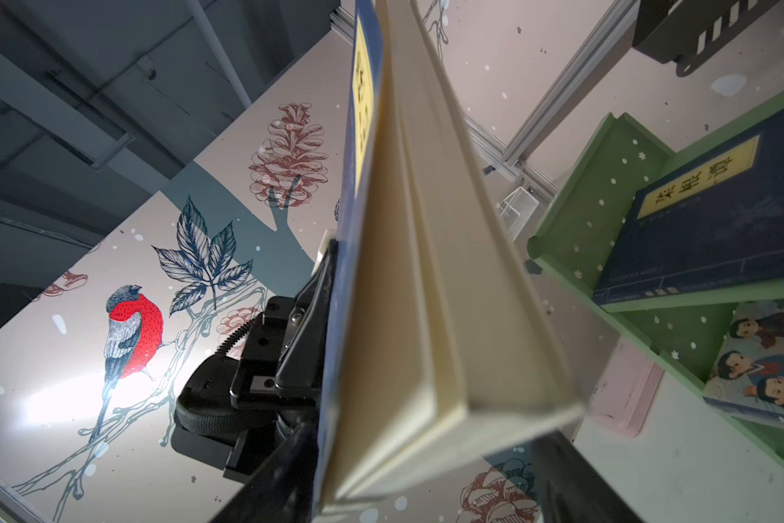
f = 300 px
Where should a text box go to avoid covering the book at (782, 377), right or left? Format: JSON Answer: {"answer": "left"}
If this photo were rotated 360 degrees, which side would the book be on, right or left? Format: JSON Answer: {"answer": "right"}
